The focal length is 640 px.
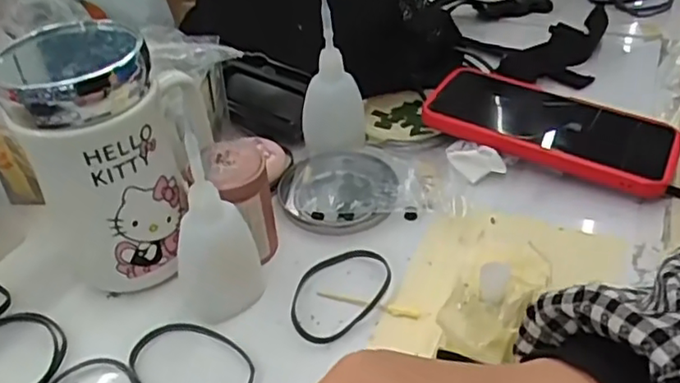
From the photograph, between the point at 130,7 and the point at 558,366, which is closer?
the point at 558,366

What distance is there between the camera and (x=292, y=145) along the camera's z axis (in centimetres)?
48.0

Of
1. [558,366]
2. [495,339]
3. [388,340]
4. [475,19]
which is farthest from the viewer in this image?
[475,19]

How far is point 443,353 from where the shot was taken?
297 millimetres

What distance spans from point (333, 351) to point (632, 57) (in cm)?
39.0

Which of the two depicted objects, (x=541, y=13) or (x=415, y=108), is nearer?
(x=415, y=108)

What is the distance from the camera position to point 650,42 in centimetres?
58.1

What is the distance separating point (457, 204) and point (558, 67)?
206mm

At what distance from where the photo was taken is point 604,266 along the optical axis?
14.66 inches

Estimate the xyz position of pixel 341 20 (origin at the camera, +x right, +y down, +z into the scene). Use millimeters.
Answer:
(1, -134, 504)

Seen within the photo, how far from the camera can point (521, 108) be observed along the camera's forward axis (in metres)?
0.727

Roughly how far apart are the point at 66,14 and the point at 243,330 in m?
0.254

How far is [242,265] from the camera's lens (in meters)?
0.349

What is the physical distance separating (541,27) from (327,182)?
314mm

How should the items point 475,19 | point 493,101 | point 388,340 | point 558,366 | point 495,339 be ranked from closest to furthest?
point 558,366, point 495,339, point 388,340, point 475,19, point 493,101

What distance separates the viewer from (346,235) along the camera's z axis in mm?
400

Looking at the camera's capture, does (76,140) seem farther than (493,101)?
No

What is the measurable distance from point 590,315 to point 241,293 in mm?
188

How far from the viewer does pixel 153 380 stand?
0.325 metres

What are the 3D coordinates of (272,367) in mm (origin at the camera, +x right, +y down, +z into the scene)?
(-34, 90, 327)

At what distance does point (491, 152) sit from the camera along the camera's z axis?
43.7 cm

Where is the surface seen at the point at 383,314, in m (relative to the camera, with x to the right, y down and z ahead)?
(0.024, 0.067, 0.351)

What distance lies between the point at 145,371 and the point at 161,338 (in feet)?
0.069
